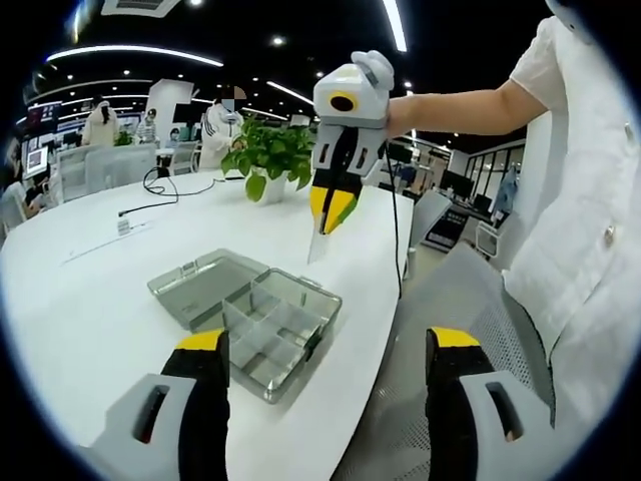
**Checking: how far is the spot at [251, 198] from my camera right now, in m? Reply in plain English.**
The spot at [251, 198] sits 0.67 m from the camera.

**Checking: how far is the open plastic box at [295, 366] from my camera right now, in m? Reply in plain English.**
The open plastic box at [295, 366] sits 0.17 m from the camera.

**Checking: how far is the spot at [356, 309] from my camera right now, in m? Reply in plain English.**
The spot at [356, 309] sits 0.33 m from the camera.

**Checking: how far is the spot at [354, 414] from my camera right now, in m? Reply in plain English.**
The spot at [354, 414] sits 0.16 m from the camera.

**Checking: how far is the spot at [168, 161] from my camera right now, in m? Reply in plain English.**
The spot at [168, 161] sits 2.12 m from the camera.

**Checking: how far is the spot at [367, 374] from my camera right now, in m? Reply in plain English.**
The spot at [367, 374] sits 0.22 m from the camera.

